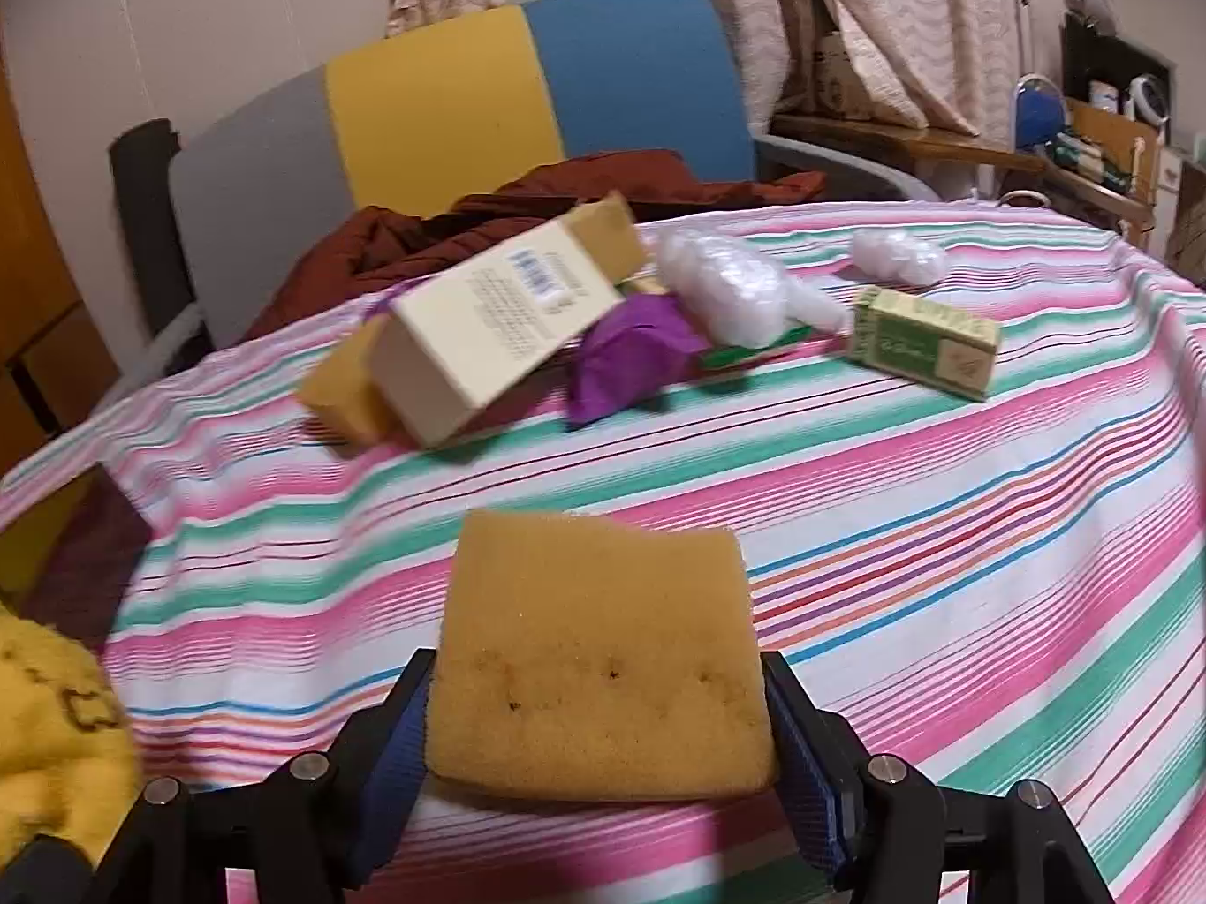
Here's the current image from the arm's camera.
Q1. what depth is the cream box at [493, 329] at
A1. Estimated at 0.189 m.

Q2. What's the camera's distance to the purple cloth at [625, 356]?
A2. About 0.201 m.

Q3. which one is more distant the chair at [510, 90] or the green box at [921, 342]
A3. The farther one is the chair.

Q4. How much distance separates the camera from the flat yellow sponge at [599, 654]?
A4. 0.101 m, roughly.

